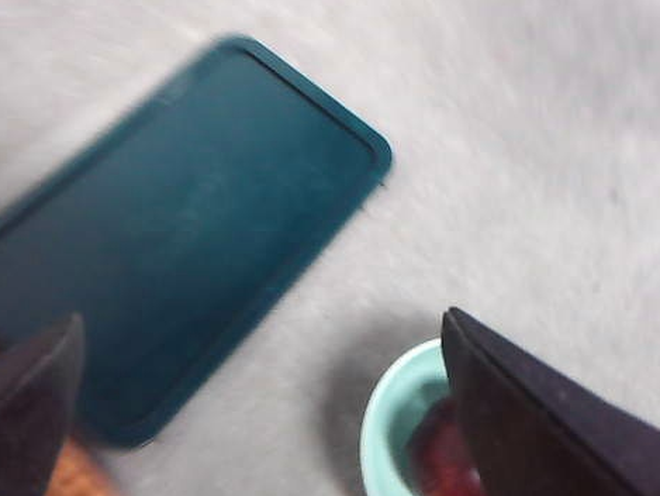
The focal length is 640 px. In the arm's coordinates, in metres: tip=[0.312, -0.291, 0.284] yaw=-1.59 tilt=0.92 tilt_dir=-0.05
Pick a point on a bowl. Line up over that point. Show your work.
Bowl: pixel (382, 429)
Where the gripper would land: (251, 489)
Gap right in the image ≈ 0.072 m
Gap up in the image ≈ 0.029 m
Image right, in the arm's axes = (cos(yaw), sin(yaw)) = (cos(-1.59), sin(-1.59)) = (-0.019, -1.000)
Image up, in the arm's axes = (-sin(yaw), cos(yaw)) = (1.000, -0.019)
Move = gap right × image right + gap up × image up = 0.072 × (-0.019, -1.000) + 0.029 × (1.000, -0.019) = (0.028, -0.073) m
New position = tip + move = (0.312, -0.291) + (0.028, -0.073) = (0.340, -0.364) m
Length of the move = √(0.028² + (-0.073)²) = 0.078 m
Lined up to begin with (within 0.02 m)? 0.078 ≥ 0.02, so no
